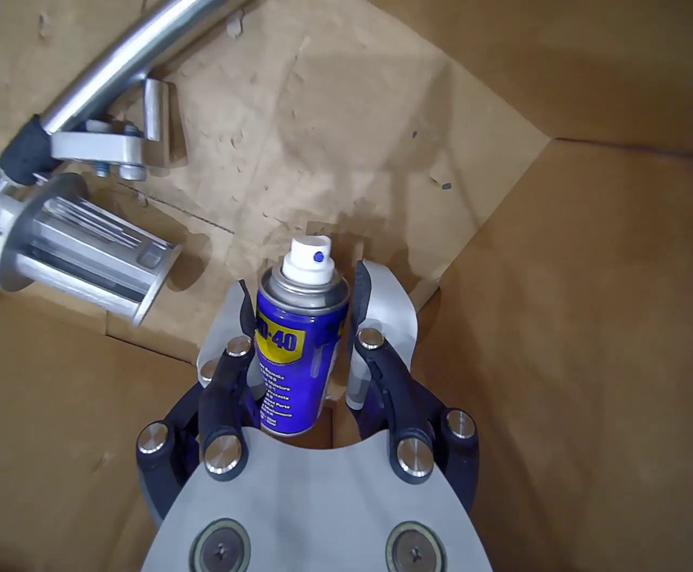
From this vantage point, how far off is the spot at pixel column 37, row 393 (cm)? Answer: 14.9cm
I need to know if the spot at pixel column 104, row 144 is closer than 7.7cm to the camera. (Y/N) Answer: N
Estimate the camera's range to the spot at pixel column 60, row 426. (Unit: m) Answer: 0.144m
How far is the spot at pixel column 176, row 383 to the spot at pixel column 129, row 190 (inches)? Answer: 5.2in
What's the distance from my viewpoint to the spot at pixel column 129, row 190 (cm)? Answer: 14.4cm
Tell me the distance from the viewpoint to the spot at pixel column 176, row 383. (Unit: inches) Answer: 7.5in
